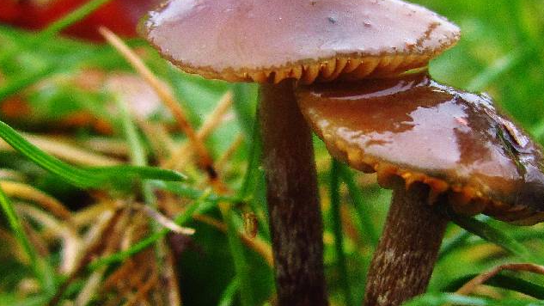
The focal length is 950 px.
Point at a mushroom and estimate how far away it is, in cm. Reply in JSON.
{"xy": [278, 52], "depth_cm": 7.8}
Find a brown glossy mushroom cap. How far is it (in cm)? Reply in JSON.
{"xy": [292, 22], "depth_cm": 8.0}
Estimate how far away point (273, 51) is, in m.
0.078
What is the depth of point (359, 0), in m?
0.083
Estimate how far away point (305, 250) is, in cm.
9.4
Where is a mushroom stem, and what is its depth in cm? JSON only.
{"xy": [291, 289], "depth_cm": 9.5}
